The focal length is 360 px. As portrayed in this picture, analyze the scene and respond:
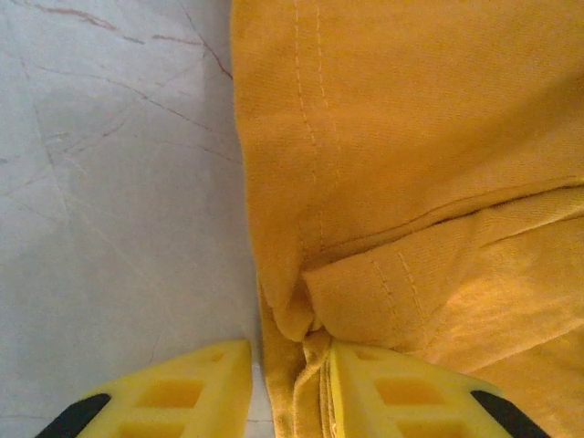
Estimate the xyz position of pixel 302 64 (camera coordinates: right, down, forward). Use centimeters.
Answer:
(0.3, -3.2, 7.2)

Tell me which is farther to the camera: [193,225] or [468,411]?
[193,225]

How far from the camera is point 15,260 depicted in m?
0.07

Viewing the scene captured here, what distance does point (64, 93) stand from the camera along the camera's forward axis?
66mm

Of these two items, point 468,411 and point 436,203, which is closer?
point 468,411

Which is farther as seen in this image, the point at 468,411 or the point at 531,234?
the point at 531,234

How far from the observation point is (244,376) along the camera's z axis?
83 millimetres

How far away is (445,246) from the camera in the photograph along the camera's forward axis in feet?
0.28

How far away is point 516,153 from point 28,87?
0.11m

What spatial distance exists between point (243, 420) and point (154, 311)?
3.3 cm

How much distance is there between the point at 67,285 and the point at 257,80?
0.186 ft

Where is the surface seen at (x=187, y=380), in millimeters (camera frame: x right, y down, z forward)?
(-19, 30, 67)

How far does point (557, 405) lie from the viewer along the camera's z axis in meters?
0.11

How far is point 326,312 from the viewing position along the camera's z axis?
79mm

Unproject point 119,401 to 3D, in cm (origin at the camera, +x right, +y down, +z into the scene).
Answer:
(-2.8, 3.1, 6.0)

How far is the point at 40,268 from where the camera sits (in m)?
0.07

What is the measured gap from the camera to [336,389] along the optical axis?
0.08 m

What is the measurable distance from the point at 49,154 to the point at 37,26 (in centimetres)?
2.2

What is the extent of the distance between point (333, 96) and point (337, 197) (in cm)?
2.1

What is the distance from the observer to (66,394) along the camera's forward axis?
7.6 cm
